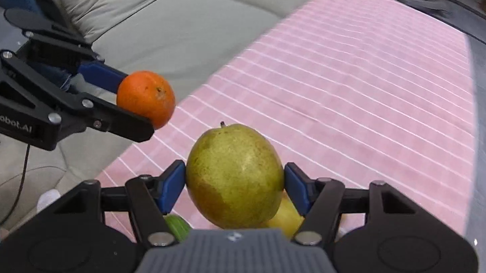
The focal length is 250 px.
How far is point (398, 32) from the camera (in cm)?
61.3
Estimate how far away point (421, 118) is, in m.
0.41
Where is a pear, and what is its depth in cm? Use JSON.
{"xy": [234, 174], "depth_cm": 12.3}
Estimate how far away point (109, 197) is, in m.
0.09
